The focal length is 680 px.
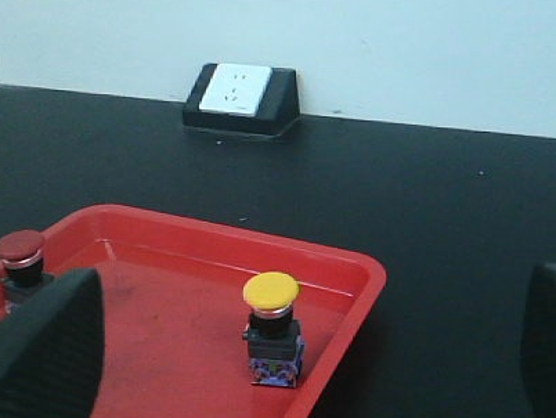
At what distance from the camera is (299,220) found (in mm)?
721

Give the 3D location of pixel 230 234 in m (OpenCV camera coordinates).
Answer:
(-0.044, 0.023, 0.641)

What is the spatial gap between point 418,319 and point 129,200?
37.9 cm

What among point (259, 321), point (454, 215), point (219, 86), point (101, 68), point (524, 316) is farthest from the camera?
point (101, 68)

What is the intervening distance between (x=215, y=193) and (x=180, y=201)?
0.040 m

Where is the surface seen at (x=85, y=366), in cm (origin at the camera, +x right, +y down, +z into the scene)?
(-2.8, 2.3, 10.6)

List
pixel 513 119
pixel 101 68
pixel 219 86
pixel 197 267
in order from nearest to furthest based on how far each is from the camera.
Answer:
pixel 197 267 < pixel 513 119 < pixel 219 86 < pixel 101 68

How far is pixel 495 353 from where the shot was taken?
52.0 centimetres

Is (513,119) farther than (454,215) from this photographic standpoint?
Yes

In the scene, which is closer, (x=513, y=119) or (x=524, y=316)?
(x=524, y=316)

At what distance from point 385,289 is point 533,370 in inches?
19.29

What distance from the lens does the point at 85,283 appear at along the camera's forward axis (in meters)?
0.112

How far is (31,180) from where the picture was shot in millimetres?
859

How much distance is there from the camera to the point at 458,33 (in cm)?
85.0

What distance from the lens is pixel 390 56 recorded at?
2.959 feet

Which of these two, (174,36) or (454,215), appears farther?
(174,36)

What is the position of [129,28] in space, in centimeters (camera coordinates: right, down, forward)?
(-22.9, -27.9, 105.4)

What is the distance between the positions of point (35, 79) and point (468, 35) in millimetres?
736

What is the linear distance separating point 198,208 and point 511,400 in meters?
0.397

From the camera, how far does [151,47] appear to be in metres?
1.055

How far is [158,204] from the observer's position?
2.556 ft

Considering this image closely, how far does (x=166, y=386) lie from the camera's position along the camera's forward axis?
517mm

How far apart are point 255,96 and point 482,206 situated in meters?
0.370
